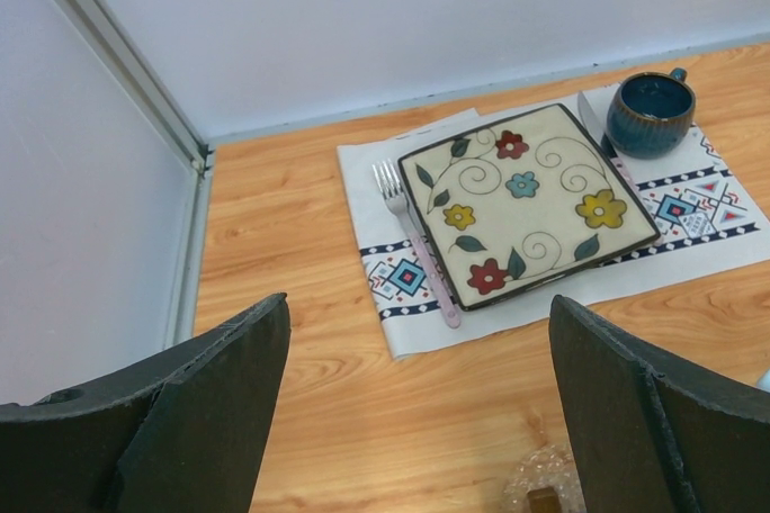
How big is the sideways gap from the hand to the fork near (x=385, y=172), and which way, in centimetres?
left 4 centimeters
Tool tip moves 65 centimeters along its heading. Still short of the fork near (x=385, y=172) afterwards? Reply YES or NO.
NO
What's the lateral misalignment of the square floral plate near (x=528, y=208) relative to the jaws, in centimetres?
right 11 centimeters
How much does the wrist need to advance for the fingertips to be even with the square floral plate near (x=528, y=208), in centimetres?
28 centimeters
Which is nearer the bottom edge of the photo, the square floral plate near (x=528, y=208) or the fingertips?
the fingertips
